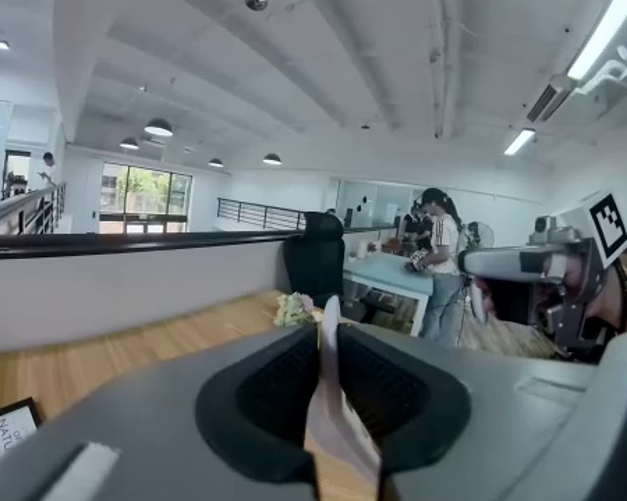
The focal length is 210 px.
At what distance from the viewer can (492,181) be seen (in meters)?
3.955

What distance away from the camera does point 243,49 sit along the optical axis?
8.567 feet

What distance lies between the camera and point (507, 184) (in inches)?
148.69

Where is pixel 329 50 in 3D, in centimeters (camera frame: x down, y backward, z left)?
(-327.4, -255.6, -20.9)

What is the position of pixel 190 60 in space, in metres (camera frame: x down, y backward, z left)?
(-3.609, -2.833, 2.518)

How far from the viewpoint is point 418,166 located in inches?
187.00

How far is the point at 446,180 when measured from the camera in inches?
177.42

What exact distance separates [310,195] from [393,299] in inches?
160.17

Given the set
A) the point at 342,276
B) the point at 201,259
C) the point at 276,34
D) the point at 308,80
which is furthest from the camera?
the point at 308,80

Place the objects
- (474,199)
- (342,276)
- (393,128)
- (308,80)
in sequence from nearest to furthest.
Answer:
(342,276)
(308,80)
(474,199)
(393,128)

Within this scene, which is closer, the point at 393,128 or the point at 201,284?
the point at 201,284

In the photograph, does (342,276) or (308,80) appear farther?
(308,80)

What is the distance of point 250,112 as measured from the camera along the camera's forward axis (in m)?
4.963

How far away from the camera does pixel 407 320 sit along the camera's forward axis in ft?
8.065

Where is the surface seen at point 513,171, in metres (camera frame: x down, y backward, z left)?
(-1.819, -3.647, -4.907)

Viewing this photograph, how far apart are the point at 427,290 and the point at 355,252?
33.35 inches

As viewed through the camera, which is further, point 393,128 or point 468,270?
point 393,128

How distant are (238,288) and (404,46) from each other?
3.635 m

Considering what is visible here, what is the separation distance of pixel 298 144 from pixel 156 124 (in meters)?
4.116

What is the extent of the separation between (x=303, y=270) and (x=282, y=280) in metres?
0.129

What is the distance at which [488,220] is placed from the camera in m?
4.167

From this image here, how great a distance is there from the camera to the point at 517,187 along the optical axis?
12.011 ft

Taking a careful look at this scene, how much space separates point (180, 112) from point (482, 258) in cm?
704.5
